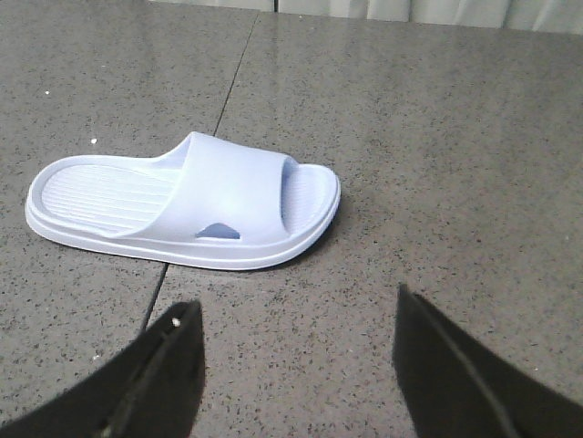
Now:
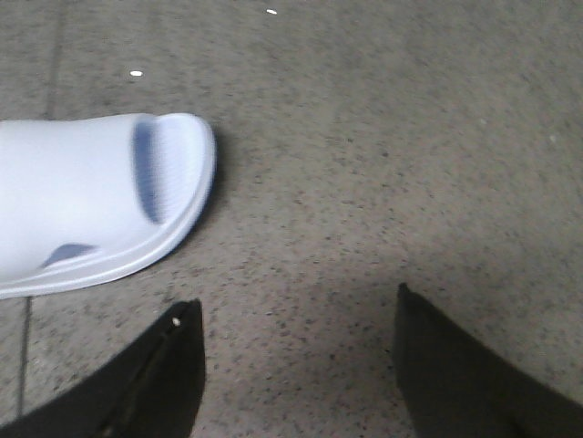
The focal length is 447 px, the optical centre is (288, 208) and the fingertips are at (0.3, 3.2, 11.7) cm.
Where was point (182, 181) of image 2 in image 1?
[310, 209]
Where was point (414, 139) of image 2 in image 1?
[504, 236]
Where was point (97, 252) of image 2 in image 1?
[238, 239]
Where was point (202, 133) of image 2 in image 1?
[333, 181]
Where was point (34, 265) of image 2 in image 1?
[191, 231]
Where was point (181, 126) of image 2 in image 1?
[315, 174]
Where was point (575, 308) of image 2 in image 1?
out of view
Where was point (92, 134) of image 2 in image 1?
[256, 157]
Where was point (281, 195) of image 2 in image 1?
[383, 247]
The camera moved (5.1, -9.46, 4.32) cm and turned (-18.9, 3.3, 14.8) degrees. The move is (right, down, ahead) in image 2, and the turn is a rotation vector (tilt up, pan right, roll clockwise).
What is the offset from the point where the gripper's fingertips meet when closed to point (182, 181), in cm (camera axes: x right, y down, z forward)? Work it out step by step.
In image 1: (310, 209)
Lens distortion: small
Corrected for the turn = (310, 209) rotated by (18.9, -3.3, -14.8) degrees = (264, 55)
Disparity in y = 55 - 181 = -126 px
Pixels from centre = 55 - 208 = -153 px
Depth = (focal length * move down - pixels from centre * move ahead) / disparity = (447 * (-9.46) - (-153) * 4.32) / (-126) = (-4228.62 - (-660.96)) / (-126) = -3567.66 / (-126) = 28.3 cm
Right of the camera = (x - centre x) * depth / focal length = (182 - 288) * 28.3 / 447 = -6.7 cm
Down from the camera = (y - centre y) * depth / focal length = (181 - 208) * 28.3 / 447 = -1.7 cm
Offset = (right, down, depth) - fingertips = (-6.7, -1.7, 28.3) - (0.3, 3.2, 11.7) = (-7.0, -4.9, 16.6) cm
Is that point where the fingertips would close? no
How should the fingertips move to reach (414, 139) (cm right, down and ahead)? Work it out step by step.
In image 1: (504, 236)
Lens distortion: small
Corrected for the turn = (504, 236) rotated by (18.9, -3.3, -14.8) degrees = (464, 33)
Disparity in y = 33 - 139 = -106 px
Pixels from centre = 33 - 208 = -175 px
Depth = (focal length * move down - pixels from centre * move ahead) / disparity = (447 * (-9.46) - (-175) * 4.32) / (-106) = (-4228.62 - (-756)) / (-106) = -3472.62 / (-106) = 32.8 cm
Right of the camera = (x - centre x) * depth / focal length = (414 - 288) * 32.8 / 447 = 9.2 cm
Down from the camera = (y - centre y) * depth / focal length = (139 - 208) * 32.8 / 447 = -5.1 cm
Offset = (right, down, depth) - fingertips = (9.2, -5.1, 32.8) - (0.3, 3.2, 11.7) = (8.9, -8.3, 21.1) cm
Is that point where the fingertips would close? no
